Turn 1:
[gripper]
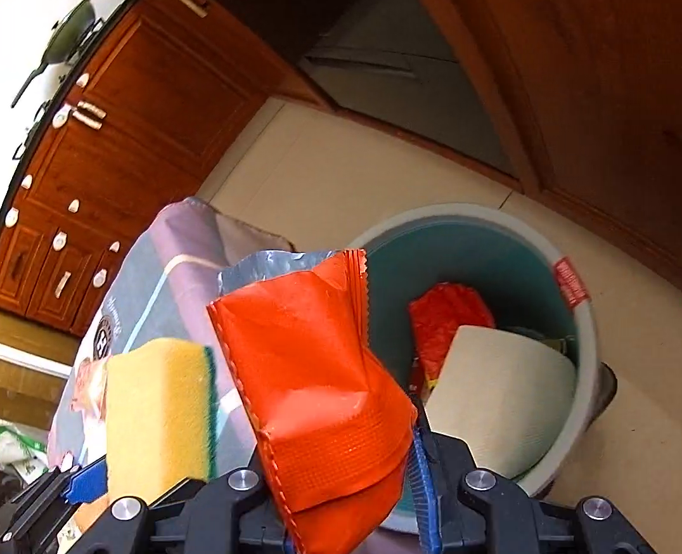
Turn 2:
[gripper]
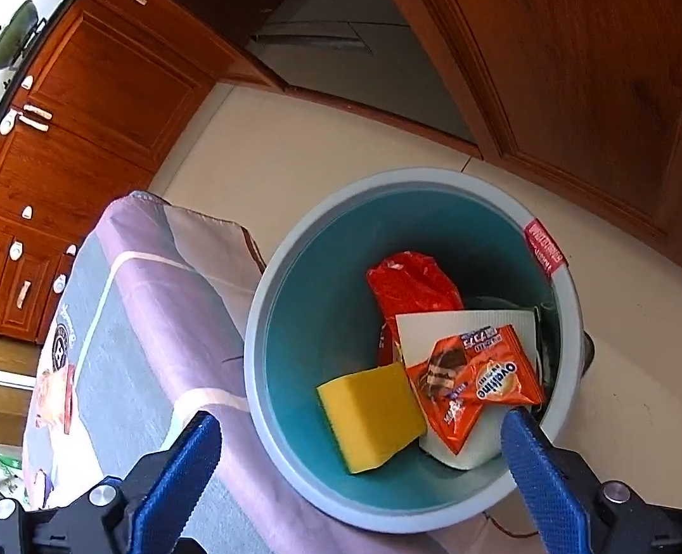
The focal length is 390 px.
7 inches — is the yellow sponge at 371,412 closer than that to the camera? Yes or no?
No.
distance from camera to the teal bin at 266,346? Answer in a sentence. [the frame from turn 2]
The estimated depth of the teal bin at 266,346 from the camera is 11.5 inches.
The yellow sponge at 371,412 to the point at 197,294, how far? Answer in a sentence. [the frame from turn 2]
In the real scene, the yellow sponge at 371,412 and the point at 197,294 are separated by 8.6 inches, point to point.
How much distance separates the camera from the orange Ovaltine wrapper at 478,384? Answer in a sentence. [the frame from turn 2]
The camera sees the orange Ovaltine wrapper at 478,384 at a depth of 10.2 inches.
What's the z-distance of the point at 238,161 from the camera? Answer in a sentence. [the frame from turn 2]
The distance between the lens and the point at 238,161 is 44.1 inches.
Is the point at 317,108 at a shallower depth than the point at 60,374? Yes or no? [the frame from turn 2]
No.
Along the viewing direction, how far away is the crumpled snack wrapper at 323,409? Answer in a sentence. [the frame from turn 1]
The distance between the lens and the crumpled snack wrapper at 323,409 is 2.9 inches.
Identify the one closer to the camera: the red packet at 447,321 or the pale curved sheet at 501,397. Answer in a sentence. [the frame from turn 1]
Between the red packet at 447,321 and the pale curved sheet at 501,397, the one that comes first in depth is the pale curved sheet.
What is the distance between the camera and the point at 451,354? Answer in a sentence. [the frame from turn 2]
Along the camera's viewing axis, the point at 451,354 is 10.8 inches out.
